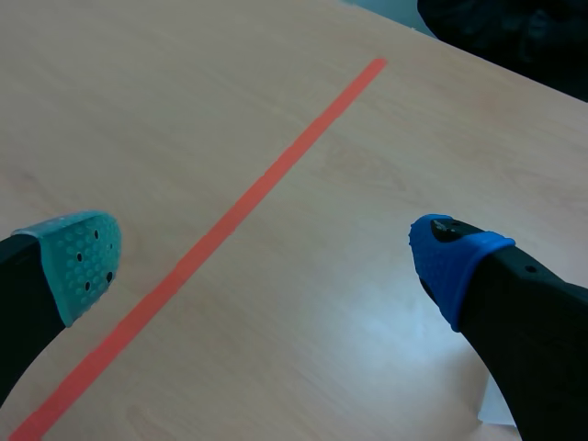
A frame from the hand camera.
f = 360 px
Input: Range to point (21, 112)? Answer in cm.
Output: approximately 43.7 cm
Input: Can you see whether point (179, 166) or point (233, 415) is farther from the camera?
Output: point (179, 166)
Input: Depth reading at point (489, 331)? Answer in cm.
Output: approximately 8.3 cm
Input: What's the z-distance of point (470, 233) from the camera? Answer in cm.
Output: approximately 9.0 cm
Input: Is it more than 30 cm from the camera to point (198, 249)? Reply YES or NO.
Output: YES
